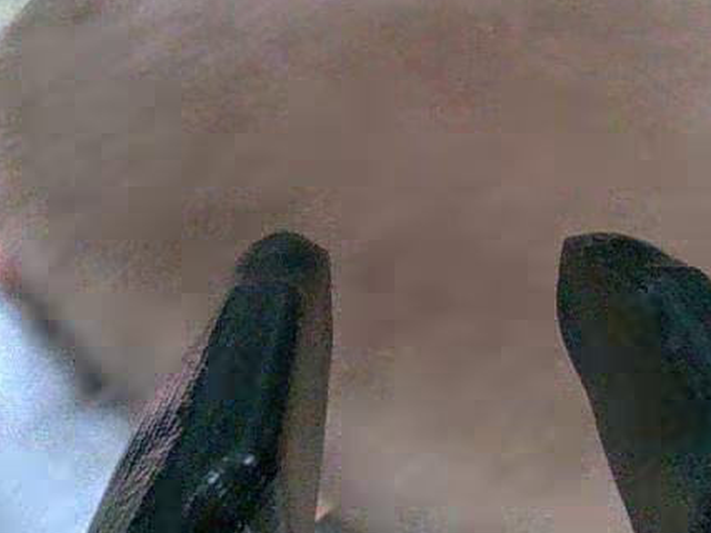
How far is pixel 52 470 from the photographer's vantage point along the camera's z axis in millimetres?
291

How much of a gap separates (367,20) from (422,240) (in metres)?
0.158

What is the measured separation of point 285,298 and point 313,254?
0.61 inches

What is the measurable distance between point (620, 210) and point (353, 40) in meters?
0.170

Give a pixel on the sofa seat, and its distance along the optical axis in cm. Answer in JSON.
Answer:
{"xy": [530, 64], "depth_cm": 34.4}

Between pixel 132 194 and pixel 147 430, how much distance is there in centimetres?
27.1

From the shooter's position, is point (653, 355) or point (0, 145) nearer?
point (653, 355)

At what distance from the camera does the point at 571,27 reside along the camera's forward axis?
1.208 ft

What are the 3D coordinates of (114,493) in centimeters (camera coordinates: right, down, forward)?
(-2.2, 2.1, 6.5)

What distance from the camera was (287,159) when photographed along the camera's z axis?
0.312 metres

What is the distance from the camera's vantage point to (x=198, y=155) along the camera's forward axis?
1.054 feet

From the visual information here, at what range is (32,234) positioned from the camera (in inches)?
13.16

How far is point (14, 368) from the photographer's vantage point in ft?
1.033

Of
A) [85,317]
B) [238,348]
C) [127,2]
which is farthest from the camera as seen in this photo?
[127,2]

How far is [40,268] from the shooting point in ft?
1.077

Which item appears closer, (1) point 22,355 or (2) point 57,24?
(1) point 22,355

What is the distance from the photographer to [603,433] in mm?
87

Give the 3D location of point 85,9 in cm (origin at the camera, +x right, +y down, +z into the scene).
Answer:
(-17.0, -16.3, 42.0)
